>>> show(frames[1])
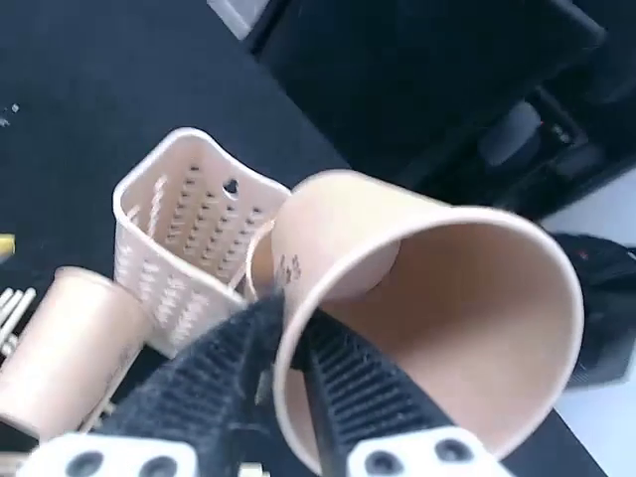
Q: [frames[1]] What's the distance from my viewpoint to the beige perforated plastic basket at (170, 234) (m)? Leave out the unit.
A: 0.360
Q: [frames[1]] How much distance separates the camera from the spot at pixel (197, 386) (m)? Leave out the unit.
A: 0.093
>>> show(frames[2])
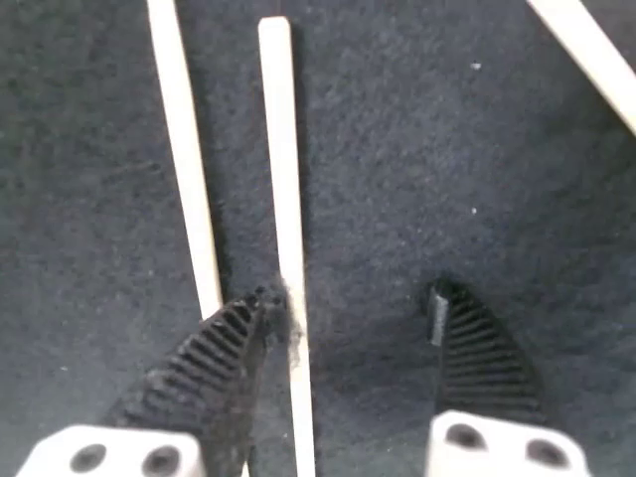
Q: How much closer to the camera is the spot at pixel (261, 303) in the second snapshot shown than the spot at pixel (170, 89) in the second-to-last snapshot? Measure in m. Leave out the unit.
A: 0.331
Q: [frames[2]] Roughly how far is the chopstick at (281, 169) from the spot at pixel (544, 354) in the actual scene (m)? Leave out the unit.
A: 0.089
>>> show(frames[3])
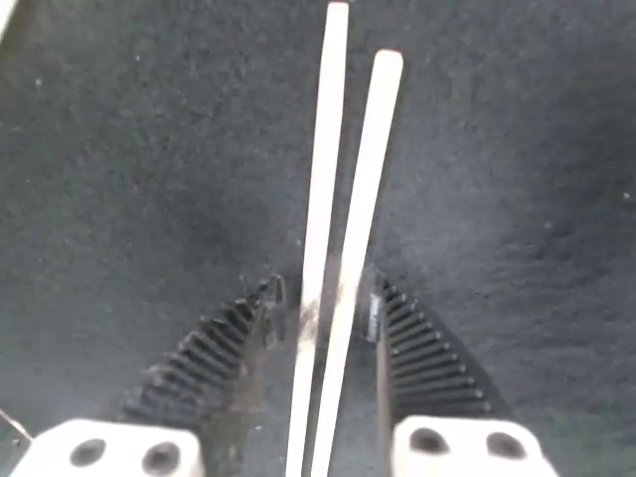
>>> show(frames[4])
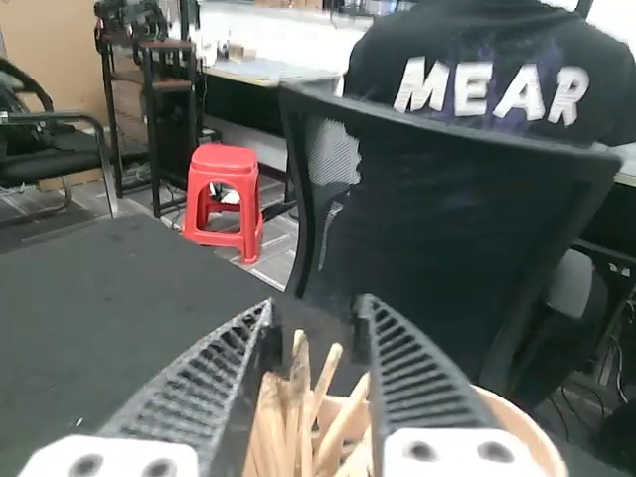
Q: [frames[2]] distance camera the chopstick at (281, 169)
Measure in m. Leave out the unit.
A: 0.104
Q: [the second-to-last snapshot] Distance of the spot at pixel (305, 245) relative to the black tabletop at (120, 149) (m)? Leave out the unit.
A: 0.056
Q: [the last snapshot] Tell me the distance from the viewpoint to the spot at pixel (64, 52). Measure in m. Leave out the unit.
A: 1.641
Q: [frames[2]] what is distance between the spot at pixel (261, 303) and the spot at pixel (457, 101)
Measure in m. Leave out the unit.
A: 0.067
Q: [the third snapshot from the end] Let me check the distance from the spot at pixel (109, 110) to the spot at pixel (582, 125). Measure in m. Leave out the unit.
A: 0.102
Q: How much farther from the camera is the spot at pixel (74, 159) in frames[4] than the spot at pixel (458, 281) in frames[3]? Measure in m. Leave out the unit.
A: 1.265
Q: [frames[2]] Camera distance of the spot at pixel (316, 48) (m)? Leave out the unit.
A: 0.092
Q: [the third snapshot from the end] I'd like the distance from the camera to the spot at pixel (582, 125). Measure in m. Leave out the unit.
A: 0.096
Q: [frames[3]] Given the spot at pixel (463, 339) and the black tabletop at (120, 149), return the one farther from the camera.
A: spot at pixel (463, 339)
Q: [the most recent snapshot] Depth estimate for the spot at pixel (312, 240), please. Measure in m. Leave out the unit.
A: 0.781
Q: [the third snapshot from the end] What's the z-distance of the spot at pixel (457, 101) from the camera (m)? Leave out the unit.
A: 0.095
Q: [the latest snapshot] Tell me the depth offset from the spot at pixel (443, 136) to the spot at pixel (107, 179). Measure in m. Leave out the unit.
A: 0.930
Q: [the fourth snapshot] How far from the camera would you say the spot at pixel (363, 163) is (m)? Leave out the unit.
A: 0.634
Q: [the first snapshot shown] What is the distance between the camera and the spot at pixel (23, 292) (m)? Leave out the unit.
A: 0.323
